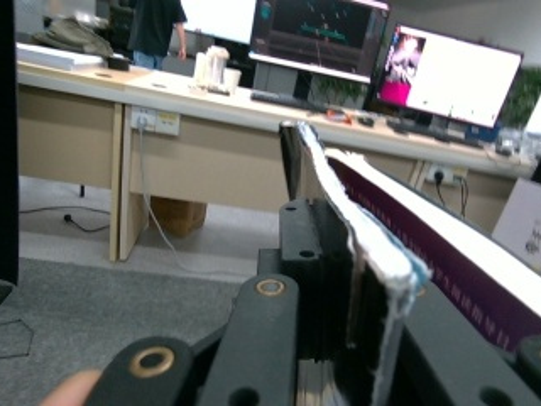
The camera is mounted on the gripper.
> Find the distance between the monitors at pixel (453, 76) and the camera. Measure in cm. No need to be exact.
166 cm.
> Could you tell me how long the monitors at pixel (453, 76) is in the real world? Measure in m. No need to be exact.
0.57 m.
